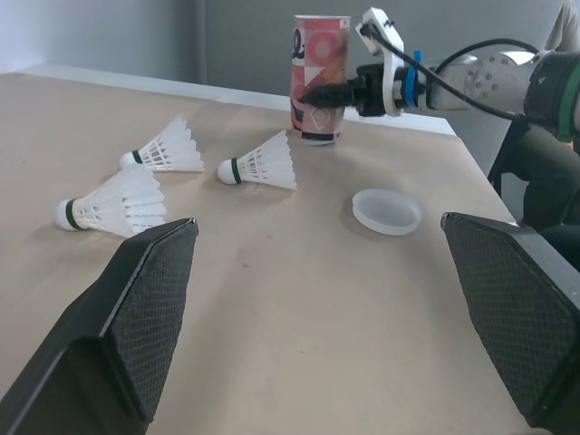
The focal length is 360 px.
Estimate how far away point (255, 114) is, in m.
0.589
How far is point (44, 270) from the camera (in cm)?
25.3
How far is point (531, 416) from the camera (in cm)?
6.3
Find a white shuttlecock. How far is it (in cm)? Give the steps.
Location: (125, 206)
Edges: (100, 186), (120, 235)
Span in pixels = sqrt((120 - 100)**2 + (235 - 186)**2) = 53 px
Actual span ~ 4.3 cm
Distance = focal length * actual span / span in pixels = 360 * 4.3 / 53 = 29.2 cm
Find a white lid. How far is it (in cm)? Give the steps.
Location: (387, 212)
Edges: (353, 205), (421, 219)
Span in pixels = sqrt((421 - 353)**2 + (219 - 205)**2) = 69 px
Actual span ~ 6.8 cm
Distance = focal length * actual span / span in pixels = 360 * 6.8 / 69 = 35.5 cm
